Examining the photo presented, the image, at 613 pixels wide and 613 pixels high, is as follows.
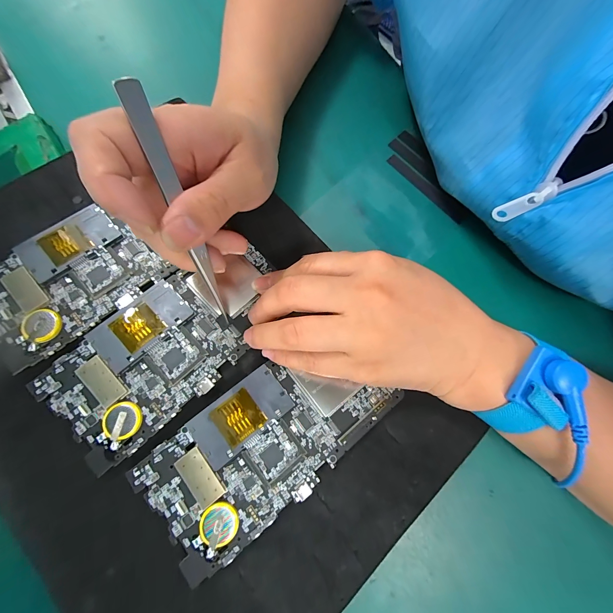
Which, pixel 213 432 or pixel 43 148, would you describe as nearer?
pixel 213 432

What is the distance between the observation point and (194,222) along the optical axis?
13.4 cm

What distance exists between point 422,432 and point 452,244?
0.476 ft

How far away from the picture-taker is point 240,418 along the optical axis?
0.565 ft

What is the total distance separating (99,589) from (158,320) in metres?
0.143

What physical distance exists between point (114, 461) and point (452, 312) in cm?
20.3

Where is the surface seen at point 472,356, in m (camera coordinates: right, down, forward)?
(0.088, 0.027, 0.153)

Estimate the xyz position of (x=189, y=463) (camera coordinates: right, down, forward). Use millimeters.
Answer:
(-66, 88, 162)

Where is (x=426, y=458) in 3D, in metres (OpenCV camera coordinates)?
(0.077, 0.097, 0.185)

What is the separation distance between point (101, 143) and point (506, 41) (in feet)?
0.688

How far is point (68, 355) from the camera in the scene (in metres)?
0.173

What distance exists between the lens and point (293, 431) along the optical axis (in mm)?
176

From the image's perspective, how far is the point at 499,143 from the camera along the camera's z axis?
0.176 meters

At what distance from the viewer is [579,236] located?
0.537ft

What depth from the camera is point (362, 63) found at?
0.869 feet

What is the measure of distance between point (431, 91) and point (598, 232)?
0.133 m

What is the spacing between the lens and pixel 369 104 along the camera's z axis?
10.07 inches

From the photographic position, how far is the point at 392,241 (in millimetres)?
233

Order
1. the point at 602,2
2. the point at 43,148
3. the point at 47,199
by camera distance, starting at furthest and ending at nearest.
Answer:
the point at 43,148 > the point at 47,199 > the point at 602,2

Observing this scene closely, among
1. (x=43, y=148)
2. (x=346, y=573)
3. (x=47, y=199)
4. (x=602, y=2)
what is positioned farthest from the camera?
(x=43, y=148)

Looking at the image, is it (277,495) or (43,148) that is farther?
(43,148)

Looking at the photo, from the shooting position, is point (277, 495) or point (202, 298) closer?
point (277, 495)

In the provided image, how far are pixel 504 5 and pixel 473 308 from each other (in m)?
0.159
